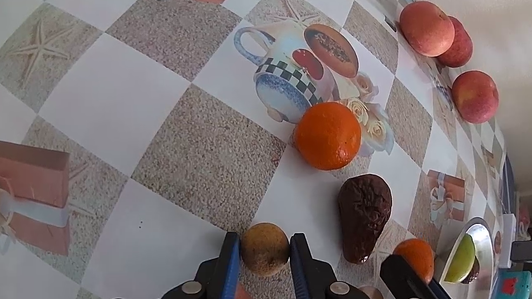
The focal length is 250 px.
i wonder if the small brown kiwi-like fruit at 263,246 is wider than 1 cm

yes

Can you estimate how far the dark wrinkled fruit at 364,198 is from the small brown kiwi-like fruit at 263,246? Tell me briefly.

About 6.3 cm, straight-line.

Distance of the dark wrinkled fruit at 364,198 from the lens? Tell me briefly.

Approximately 13.5 cm.

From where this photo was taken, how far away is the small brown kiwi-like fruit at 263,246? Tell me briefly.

About 11.6 cm from the camera.

